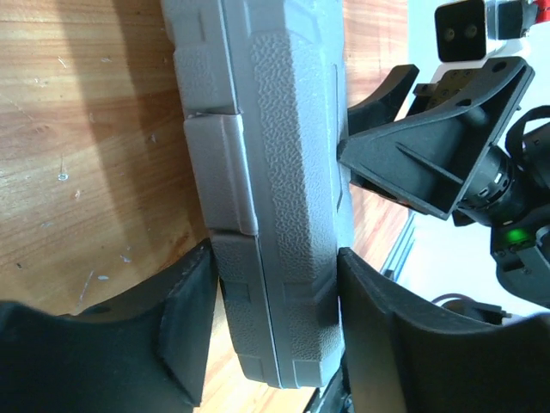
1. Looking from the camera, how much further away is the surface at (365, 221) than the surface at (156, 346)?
34.0 cm
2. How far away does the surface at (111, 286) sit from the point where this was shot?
12.8 cm
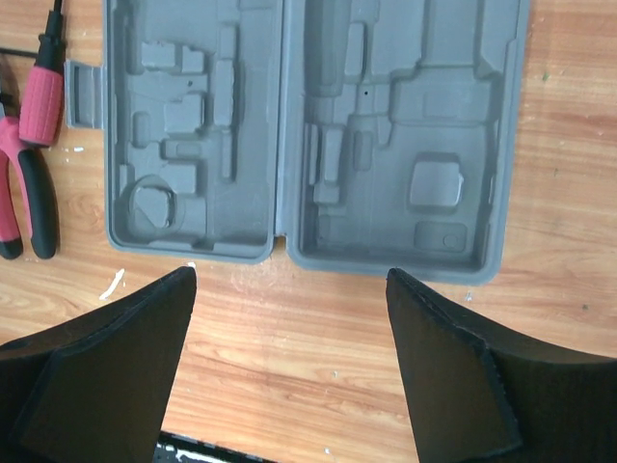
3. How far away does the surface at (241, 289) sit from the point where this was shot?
26.6 cm
